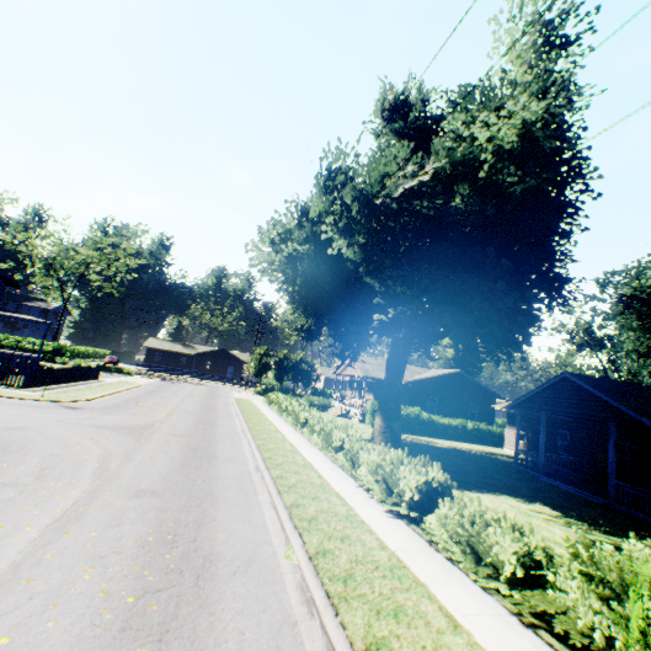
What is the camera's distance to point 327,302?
29.5 meters

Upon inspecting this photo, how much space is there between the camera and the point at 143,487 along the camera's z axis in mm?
10142

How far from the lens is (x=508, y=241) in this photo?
1902 cm

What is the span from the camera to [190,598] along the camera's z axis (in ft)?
19.3

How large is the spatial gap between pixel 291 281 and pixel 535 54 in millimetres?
16858

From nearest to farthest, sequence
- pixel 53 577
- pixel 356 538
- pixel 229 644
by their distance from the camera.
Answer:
pixel 229 644, pixel 53 577, pixel 356 538

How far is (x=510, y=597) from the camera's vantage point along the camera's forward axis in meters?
6.87

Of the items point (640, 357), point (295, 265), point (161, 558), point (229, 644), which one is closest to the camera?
point (229, 644)

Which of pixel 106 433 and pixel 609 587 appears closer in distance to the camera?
pixel 609 587

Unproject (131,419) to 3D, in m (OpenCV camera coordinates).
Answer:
(-9.35, 4.44, 19.58)

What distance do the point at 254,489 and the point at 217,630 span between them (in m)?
6.39

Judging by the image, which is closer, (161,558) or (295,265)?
(161,558)

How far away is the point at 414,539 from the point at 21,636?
7.30m

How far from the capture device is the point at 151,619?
530 centimetres

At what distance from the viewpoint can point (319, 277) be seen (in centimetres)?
2310

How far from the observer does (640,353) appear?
36778 millimetres

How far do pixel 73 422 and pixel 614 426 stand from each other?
2330 cm

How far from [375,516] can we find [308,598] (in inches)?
179

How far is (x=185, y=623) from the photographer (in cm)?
534

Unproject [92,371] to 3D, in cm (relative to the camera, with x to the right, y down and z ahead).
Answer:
(-2014, 382, 3506)

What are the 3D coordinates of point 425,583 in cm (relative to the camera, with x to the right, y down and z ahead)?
(178, 455, 724)

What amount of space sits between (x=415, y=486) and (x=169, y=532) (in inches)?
241

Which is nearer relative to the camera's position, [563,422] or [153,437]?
[153,437]
